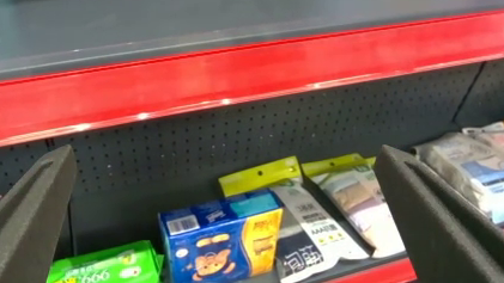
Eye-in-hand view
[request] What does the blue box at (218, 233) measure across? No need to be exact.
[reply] 158 millimeters
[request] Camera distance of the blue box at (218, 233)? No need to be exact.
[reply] 508 millimeters
